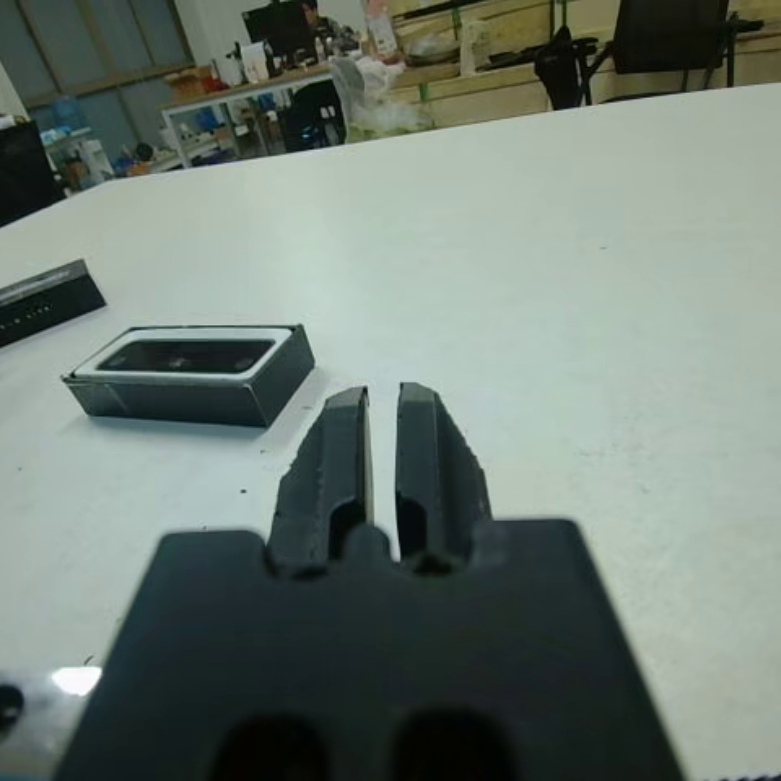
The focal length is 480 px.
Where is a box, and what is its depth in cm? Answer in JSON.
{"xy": [231, 375], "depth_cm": 19.5}
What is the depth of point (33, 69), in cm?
337.5
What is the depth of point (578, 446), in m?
0.158
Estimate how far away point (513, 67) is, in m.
2.205
